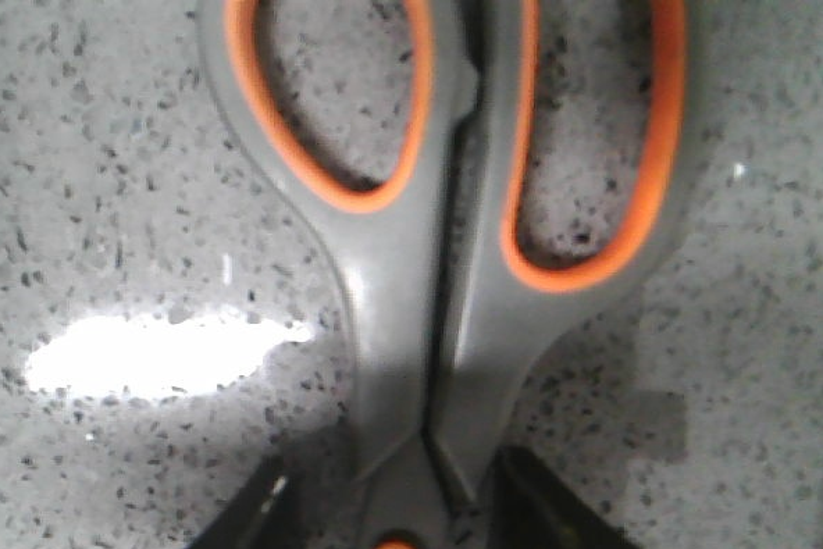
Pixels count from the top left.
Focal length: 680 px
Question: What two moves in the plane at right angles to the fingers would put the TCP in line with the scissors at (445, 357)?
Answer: 0.7 centimetres right, 2.6 centimetres up

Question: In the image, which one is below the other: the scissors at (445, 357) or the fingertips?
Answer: the fingertips

